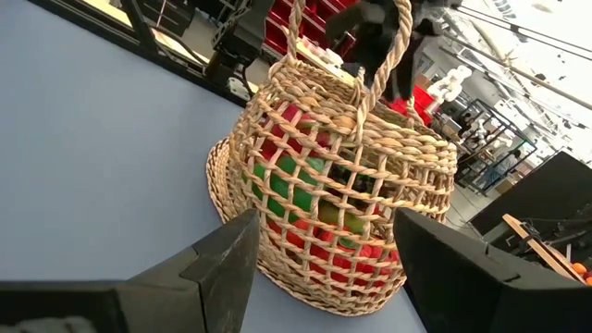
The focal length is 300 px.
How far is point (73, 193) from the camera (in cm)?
28.5
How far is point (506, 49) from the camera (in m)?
4.781
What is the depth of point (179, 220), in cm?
34.1
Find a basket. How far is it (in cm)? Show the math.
Position in the image: (321, 143)
Edge pixels: (283, 288), (411, 23)
Apparent span = sqrt((411 - 283)^2 + (288 - 23)^2) = 294 px
Actual span: about 30.1 cm
Depth = focal length * actual span / apparent span = 300 * 30.1 / 294 = 30.7 cm
